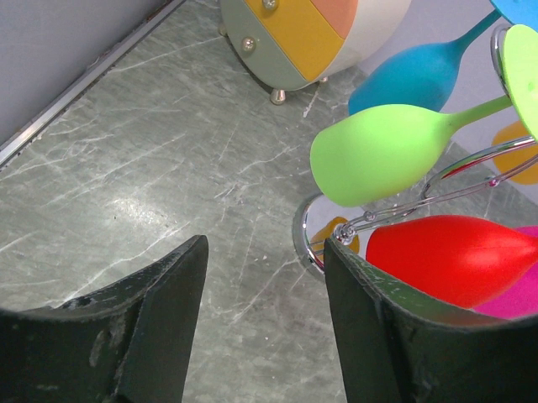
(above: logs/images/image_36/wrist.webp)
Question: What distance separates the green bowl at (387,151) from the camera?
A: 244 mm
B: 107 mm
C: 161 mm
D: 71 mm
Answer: A: 244 mm

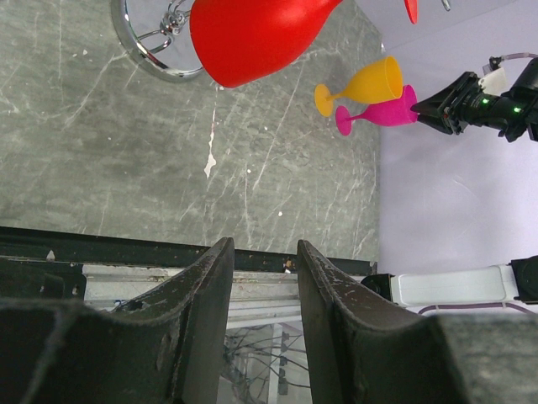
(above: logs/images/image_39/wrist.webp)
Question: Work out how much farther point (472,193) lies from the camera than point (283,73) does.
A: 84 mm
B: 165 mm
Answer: B: 165 mm

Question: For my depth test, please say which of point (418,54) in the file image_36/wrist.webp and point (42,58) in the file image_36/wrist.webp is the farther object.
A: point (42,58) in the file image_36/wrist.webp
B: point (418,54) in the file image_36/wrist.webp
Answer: A: point (42,58) in the file image_36/wrist.webp

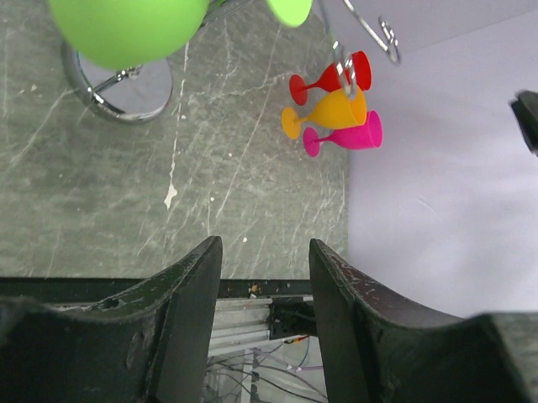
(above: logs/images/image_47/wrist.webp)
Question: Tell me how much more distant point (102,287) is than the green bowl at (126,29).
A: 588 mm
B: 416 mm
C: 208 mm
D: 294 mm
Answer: C: 208 mm

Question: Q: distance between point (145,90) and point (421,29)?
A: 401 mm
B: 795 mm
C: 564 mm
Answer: B: 795 mm

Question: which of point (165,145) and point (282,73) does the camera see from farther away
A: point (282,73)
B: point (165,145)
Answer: A: point (282,73)

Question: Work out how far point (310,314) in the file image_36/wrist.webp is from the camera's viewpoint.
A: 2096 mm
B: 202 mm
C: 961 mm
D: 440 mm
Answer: D: 440 mm

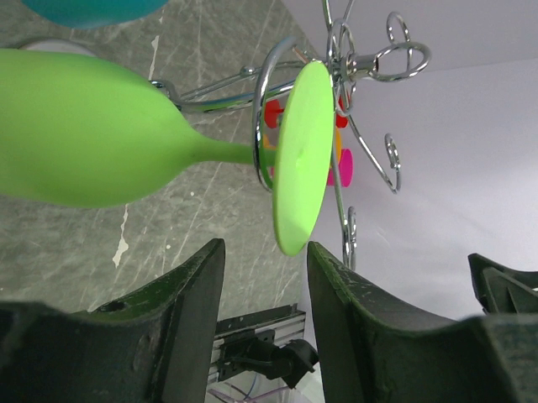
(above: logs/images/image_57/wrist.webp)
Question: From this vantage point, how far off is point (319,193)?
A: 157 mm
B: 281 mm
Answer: A: 157 mm

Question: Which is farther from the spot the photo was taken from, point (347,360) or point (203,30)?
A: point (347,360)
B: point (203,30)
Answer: B: point (203,30)

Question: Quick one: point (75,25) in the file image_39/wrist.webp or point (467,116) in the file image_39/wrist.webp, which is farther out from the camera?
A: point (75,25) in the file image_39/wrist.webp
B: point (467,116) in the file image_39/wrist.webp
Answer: B: point (467,116) in the file image_39/wrist.webp

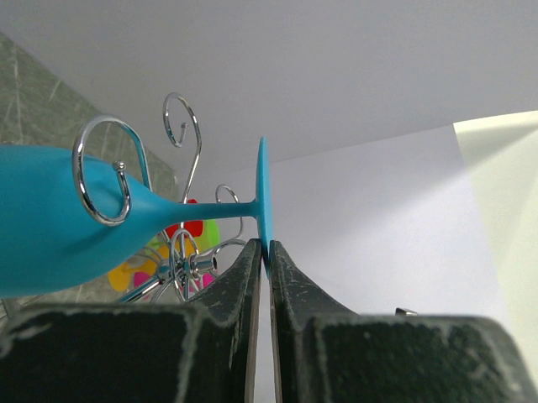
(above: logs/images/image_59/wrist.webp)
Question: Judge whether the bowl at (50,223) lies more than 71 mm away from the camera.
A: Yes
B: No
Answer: A: Yes

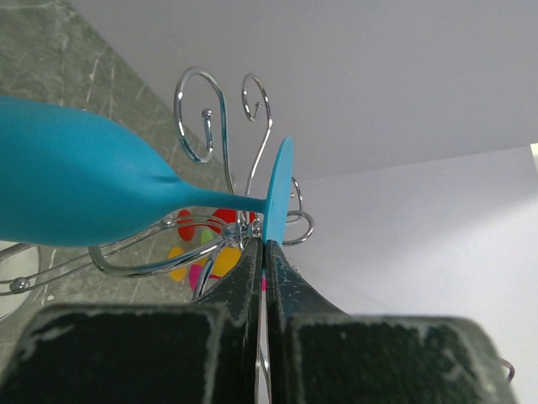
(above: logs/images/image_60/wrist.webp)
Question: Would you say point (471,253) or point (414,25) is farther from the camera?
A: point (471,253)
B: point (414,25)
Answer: A: point (471,253)

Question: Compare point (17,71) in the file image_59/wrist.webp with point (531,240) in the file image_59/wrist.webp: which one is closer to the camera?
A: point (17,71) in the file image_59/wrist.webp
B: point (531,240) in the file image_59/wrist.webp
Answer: A: point (17,71) in the file image_59/wrist.webp

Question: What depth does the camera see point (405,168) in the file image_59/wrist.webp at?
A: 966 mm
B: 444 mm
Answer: A: 966 mm

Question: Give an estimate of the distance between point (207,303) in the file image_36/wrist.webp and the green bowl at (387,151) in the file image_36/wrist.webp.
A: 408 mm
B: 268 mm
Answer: B: 268 mm

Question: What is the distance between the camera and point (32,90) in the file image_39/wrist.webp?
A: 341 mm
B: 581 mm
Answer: A: 341 mm

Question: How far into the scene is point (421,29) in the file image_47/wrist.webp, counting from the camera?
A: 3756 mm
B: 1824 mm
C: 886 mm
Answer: C: 886 mm

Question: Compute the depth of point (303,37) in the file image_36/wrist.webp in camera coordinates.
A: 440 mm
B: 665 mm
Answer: A: 440 mm

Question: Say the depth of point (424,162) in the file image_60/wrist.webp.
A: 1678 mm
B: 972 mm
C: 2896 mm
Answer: B: 972 mm

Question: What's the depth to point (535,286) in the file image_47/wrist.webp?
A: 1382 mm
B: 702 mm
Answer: B: 702 mm

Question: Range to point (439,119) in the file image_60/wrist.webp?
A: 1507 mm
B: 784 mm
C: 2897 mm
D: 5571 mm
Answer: B: 784 mm

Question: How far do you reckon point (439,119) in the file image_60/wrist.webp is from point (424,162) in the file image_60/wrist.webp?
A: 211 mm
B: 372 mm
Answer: A: 211 mm

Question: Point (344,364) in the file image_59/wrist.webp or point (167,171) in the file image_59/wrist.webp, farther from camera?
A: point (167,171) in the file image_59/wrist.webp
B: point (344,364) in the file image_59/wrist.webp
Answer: A: point (167,171) in the file image_59/wrist.webp

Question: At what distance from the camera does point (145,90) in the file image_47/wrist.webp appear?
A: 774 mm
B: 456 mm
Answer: B: 456 mm

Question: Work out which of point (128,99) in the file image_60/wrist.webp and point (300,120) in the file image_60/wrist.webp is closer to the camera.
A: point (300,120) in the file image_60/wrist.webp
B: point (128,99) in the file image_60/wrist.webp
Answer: B: point (128,99) in the file image_60/wrist.webp

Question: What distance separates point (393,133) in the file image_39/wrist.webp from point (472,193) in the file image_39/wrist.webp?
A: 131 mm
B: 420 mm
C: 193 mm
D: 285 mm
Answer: D: 285 mm

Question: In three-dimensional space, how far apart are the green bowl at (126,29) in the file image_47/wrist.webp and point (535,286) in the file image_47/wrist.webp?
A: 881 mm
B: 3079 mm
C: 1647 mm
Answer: A: 881 mm

